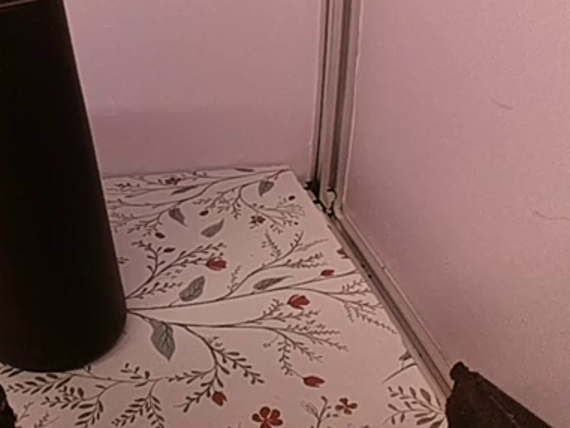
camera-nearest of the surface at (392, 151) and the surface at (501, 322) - The surface at (501, 322)
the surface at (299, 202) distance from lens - 479 millimetres
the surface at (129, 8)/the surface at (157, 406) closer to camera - The surface at (157, 406)
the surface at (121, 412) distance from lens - 263 millimetres
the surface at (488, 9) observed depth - 287 millimetres
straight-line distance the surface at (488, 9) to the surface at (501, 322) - 198 millimetres
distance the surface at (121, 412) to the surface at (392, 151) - 305 millimetres
